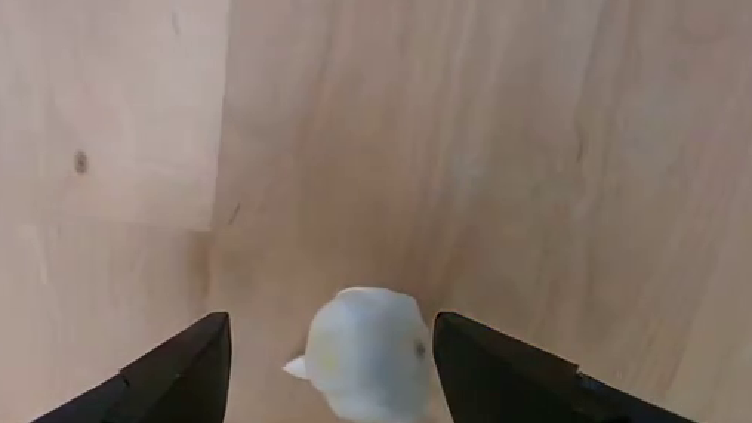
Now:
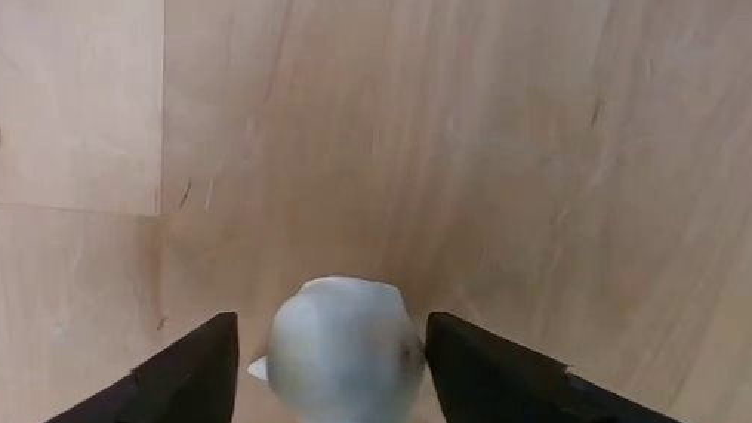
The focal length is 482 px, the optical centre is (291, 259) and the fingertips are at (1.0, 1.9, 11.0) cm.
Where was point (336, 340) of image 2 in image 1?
[359, 335]
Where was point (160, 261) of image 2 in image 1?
[209, 269]
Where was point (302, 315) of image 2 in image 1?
[333, 319]
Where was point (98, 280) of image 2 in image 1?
[155, 285]
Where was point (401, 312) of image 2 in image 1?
[418, 318]
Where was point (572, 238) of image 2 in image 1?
[563, 257]
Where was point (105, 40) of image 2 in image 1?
[180, 85]
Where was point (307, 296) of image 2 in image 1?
[338, 303]
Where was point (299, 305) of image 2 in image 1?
[331, 310]
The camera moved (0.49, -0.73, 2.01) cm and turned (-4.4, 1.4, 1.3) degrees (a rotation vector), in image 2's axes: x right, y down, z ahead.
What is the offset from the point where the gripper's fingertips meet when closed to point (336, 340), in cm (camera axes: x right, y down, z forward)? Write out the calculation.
Match in image 1: (359, 335)
Lens distortion: small
With the camera's turn undone = (359, 335) rotated by (4.4, -1.4, -1.3) degrees = (348, 296)
Disparity in y = 296 - 340 = -44 px
Pixels from centre = 296 - 259 = 37 px
Depth = (focal length · move down - pixels from centre · move ahead) / disparity = (482 · (-0.73) - 37 · 2.01) / (-44) = (-351.86 - 74.37) / (-44) = -426.23 / (-44) = 9.7 cm
Right of the camera = (x - centre x) · depth / focal length = (336 - 291) · 9.7 / 482 = 0.9 cm
Down from the camera = (y - centre y) · depth / focal length = (340 - 259) · 9.7 / 482 = 1.6 cm
Offset = (right, down, depth) - fingertips = (0.9, 1.6, 9.7) - (1.0, 1.9, 11.0) = (-0.1, -0.3, -1.3) cm
Between the fingers? yes
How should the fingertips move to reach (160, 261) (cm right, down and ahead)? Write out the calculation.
Match in image 1: (209, 269)
Lens distortion: small
With the camera's turn undone = (209, 269) rotated by (4.4, -1.4, -1.3) degrees = (197, 234)
Disparity in x = 197 - 160 = 37 px
Pixels from centre = 197 - 291 = -94 px
Depth = (focal length · move right - pixels from centre · move ahead) / disparity = (482 · 0.49 - (-94) · 2.01) / 37 = (236.18 - (-188.94)) / 37 = 425.12 / 37 = 11.5 cm
Right of the camera = (x - centre x) · depth / focal length = (160 - 291) · 11.5 / 482 = -3.1 cm
Down from the camera = (y - centre y) · depth / focal length = (261 - 259) · 11.5 / 482 = 0.0 cm
Offset = (right, down, depth) - fingertips = (-3.1, 0.0, 11.5) - (1.0, 1.9, 11.0) = (-4.1, -1.9, 0.5) cm
Between the fingers? maybe
